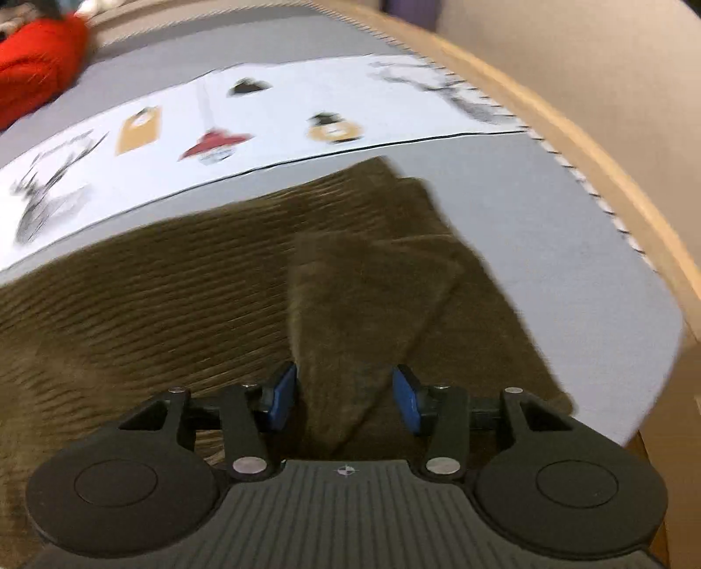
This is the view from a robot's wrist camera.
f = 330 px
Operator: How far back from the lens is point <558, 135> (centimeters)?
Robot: Approximately 37.8 cm
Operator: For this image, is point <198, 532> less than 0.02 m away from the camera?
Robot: No
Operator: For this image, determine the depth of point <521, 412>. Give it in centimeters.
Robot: Approximately 7.4 cm
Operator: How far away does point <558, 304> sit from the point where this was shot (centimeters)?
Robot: Approximately 24.8 cm
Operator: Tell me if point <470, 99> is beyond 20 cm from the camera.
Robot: Yes
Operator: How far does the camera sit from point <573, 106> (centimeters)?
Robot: Approximately 64.2 cm
